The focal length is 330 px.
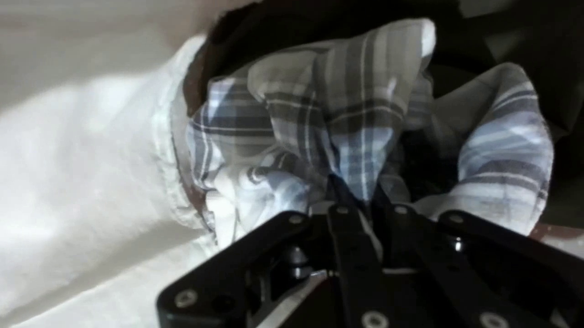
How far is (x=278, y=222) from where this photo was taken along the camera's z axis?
0.393 ft

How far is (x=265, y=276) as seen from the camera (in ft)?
0.34

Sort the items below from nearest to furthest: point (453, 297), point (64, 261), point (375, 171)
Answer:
1. point (453, 297)
2. point (375, 171)
3. point (64, 261)

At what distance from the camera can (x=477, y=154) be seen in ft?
0.50

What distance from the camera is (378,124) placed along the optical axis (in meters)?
0.14

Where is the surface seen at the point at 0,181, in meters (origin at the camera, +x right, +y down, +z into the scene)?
(-0.130, 0.007, 0.149)

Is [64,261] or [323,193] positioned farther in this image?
[64,261]

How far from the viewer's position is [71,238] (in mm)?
196

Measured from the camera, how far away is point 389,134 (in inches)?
5.70

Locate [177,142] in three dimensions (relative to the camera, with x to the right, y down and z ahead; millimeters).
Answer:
(-94, -18, 272)

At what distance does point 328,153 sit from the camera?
0.16 m

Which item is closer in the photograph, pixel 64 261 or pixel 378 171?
pixel 378 171

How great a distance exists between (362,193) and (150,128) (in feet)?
0.58

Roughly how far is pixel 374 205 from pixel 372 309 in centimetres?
7.4

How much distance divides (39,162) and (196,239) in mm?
155

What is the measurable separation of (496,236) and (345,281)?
6.1cm

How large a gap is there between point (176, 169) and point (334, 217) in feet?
0.65

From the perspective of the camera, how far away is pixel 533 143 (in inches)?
5.68

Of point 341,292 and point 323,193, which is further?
point 323,193

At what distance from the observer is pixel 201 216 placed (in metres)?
0.32

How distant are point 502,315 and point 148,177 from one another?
245mm

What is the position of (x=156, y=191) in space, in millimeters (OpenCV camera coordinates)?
(-110, 22, 268)

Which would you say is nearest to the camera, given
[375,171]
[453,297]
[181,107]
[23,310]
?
[453,297]
